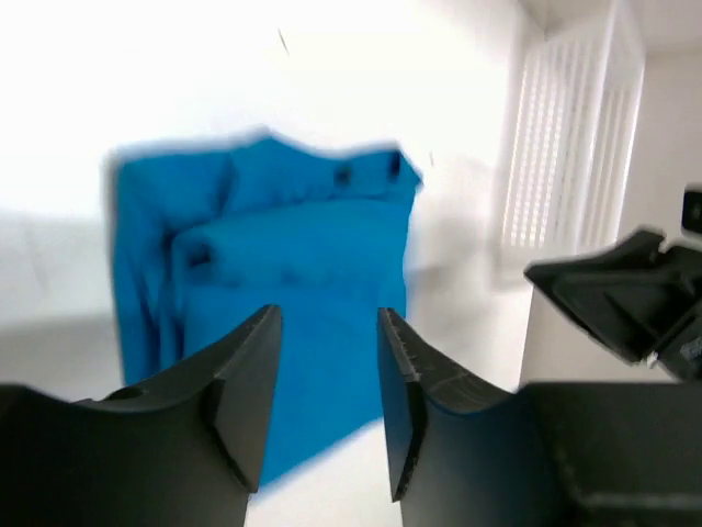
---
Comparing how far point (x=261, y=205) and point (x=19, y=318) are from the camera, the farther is point (x=261, y=205).
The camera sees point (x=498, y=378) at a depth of 67.1 cm.
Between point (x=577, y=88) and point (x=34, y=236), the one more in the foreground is point (x=34, y=236).
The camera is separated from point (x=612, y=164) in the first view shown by 70.5 cm.
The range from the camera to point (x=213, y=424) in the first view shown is 7.3 cm.
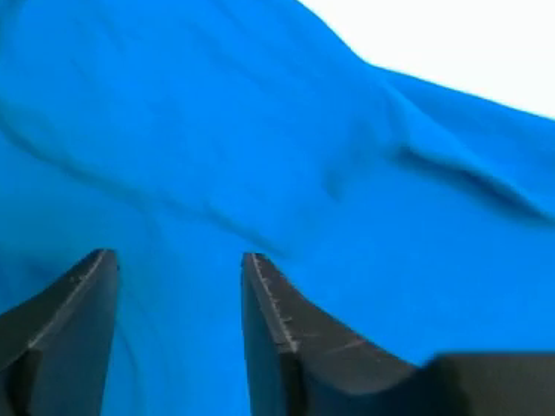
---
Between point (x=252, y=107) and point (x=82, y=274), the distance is 16.8 cm.
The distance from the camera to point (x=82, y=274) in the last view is 11.9 cm.
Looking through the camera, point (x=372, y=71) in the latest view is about 29.0 cm away.
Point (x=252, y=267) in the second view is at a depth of 13.1 cm.
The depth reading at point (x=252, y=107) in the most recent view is 27.2 cm.
